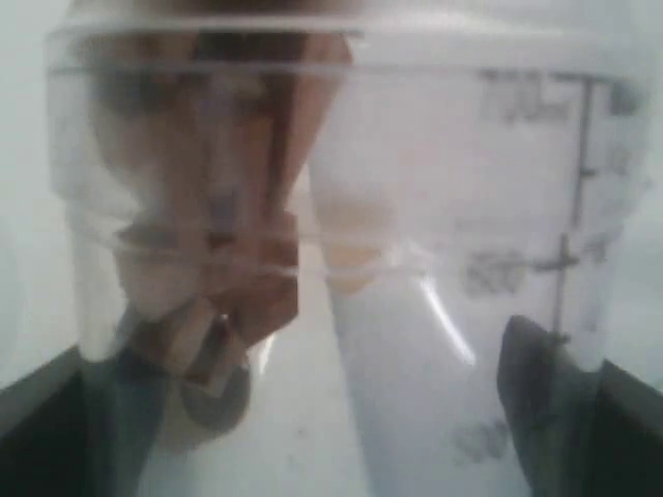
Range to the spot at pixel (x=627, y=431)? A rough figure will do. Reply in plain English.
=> About 7 centimeters from the camera.
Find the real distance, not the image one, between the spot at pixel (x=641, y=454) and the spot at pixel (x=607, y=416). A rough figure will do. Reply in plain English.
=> Roughly 1 centimeter.
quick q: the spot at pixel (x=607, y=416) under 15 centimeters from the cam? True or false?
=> true
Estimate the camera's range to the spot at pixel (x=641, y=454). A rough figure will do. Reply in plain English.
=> Maybe 7 centimeters.
